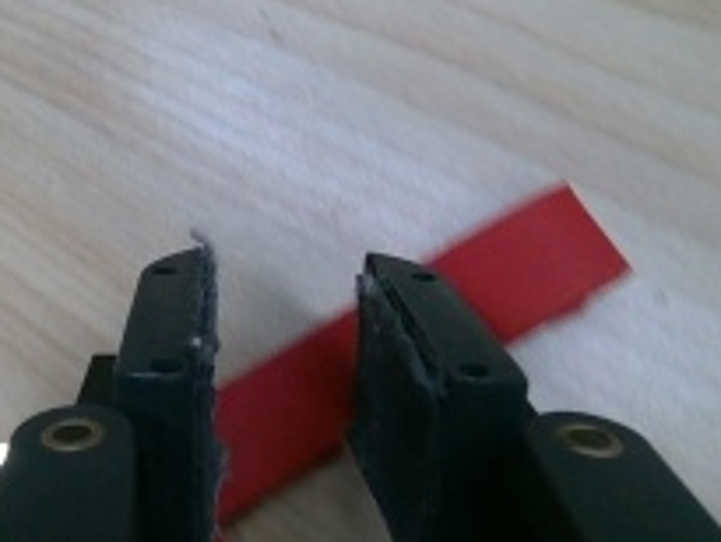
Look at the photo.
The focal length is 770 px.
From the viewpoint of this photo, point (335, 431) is 112 mm away.
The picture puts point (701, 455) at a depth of 123 mm.
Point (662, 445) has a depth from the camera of 122 mm.
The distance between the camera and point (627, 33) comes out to 141 mm.
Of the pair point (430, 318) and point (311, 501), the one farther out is point (311, 501).
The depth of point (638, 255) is 130 mm.
